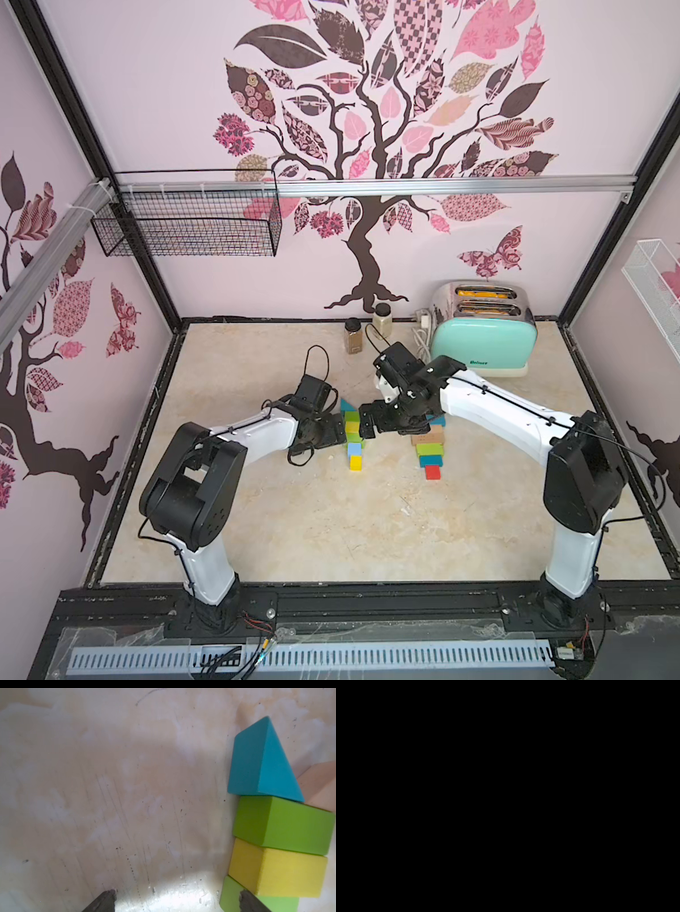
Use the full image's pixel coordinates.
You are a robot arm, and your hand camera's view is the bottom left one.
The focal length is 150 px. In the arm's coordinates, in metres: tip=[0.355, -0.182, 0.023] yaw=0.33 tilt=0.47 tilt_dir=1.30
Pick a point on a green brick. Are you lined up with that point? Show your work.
Green brick: at (282, 907)
Where the gripper would land: (169, 889)
Error right in the image ≈ 0.076 m
Error up in the image ≈ -0.011 m
Image right, in the arm's axes = (cos(yaw), sin(yaw)) = (cos(0.33), sin(0.33)) = (0.946, 0.324)
Image up, in the arm's axes = (-sin(yaw), cos(yaw)) = (-0.324, 0.946)
Move = error right × image right + error up × image up = 0.076 × (0.946, 0.324) + (-0.011) × (-0.324, 0.946) = (0.075, 0.014) m
New position = tip + move = (0.355, -0.182) + (0.075, 0.014) = (0.430, -0.168) m
Distance to move = √(0.075² + 0.014²) = 0.076 m
Lined up (within 0.02 m)? 0.076 ≥ 0.02, so no
